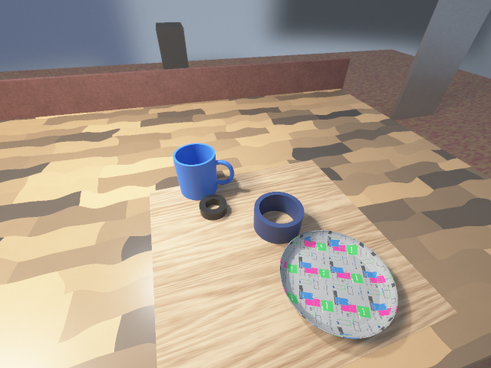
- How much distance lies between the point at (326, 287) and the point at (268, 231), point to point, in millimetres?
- 131 mm.
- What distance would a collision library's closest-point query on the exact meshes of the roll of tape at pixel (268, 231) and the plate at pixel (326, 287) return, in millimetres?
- 9 mm.
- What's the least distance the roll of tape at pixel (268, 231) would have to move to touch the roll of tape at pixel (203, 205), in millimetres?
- 61 mm.
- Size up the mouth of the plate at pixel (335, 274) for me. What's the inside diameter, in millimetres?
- 177 mm.
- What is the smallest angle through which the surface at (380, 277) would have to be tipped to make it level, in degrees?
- 38 deg.
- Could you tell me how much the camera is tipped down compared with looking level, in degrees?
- 40 deg.
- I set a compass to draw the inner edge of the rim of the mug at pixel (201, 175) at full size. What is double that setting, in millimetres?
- 80 mm.
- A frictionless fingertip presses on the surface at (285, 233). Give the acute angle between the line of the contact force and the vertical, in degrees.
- 90 deg.
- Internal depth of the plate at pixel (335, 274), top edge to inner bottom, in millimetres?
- 18 mm.
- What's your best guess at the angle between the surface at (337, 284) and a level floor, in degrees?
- 0 deg.
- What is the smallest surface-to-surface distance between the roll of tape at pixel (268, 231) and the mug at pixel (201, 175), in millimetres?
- 87 mm.
